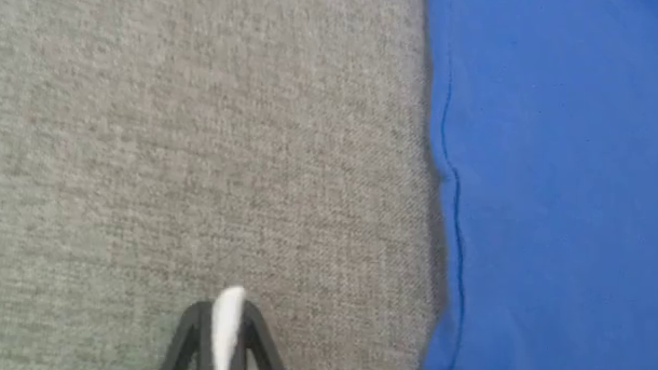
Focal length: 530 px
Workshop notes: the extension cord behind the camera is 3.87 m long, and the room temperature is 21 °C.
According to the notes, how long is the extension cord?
The extension cord is 3.87 m long.
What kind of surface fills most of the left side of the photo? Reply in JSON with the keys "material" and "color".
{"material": "woven fabric", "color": "grey"}
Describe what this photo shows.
A blue piece of cloth with a stitched edge lies along the right side of a grey woven fabric surface. At the bottom, the dark tip of a gripper is in view, with something white at its middle. Nothing else is on the visible part of the surface.
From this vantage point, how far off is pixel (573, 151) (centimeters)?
18.2
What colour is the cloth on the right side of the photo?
Bright blue.
